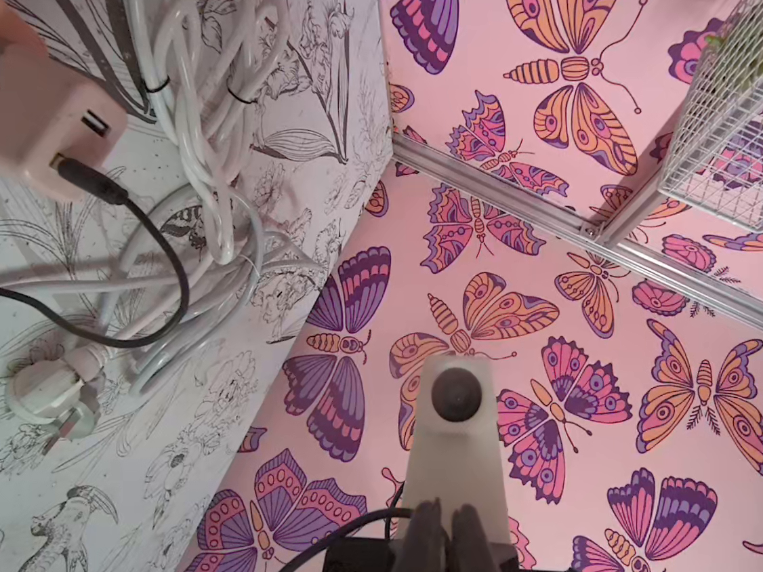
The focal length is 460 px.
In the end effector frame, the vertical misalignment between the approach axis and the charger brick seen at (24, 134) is 5.8 centimeters up.
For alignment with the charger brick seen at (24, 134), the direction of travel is left.
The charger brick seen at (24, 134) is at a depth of 15.3 centimeters.
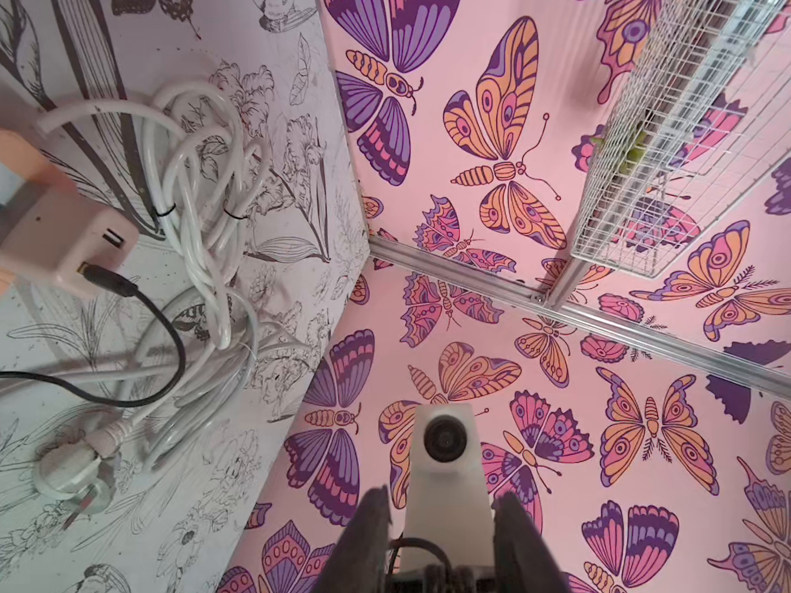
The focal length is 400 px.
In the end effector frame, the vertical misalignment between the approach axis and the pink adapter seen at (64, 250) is 2.2 centimeters up.
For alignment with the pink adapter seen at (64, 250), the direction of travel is left.
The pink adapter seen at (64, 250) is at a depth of 17.8 centimeters.
